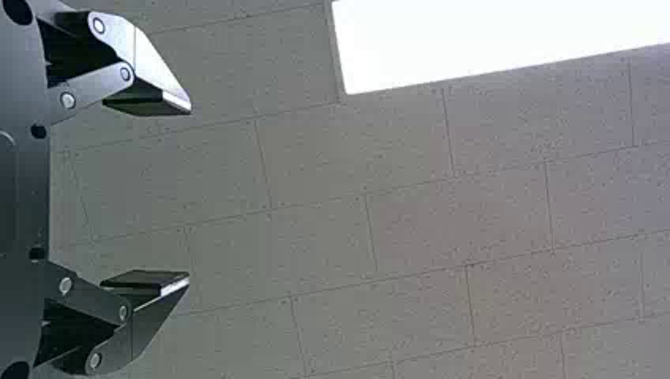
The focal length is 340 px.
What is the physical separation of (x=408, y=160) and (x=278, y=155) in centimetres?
41.0

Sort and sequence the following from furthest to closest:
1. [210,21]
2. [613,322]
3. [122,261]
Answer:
1. [613,322]
2. [122,261]
3. [210,21]

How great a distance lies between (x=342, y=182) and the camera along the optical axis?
108.7 cm

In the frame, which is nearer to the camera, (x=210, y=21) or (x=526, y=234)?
(x=210, y=21)

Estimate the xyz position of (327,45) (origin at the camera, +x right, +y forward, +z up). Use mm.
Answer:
(-19, 1034, 447)

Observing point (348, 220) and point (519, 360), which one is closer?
point (348, 220)

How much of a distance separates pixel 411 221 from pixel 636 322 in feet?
2.893

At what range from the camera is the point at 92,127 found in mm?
1042

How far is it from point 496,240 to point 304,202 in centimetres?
64.9

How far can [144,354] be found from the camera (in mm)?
1137

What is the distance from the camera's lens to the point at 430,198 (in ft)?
3.614

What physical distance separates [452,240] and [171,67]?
1040 millimetres

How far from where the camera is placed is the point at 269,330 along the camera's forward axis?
3.747 ft

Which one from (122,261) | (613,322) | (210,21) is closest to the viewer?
(210,21)

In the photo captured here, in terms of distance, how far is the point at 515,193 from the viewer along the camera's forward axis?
1.107 m

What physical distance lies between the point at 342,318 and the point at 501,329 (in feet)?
1.816

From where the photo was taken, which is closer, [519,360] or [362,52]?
[362,52]

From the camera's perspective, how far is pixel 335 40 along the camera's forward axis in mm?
1033

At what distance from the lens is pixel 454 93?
1.062m

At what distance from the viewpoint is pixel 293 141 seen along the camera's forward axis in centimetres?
106.7

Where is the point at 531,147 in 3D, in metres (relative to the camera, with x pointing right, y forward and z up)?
(0.636, 1.090, 0.142)

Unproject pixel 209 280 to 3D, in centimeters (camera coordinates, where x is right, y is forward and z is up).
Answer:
(-40.9, 111.4, -29.0)

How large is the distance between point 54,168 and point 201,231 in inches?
19.29
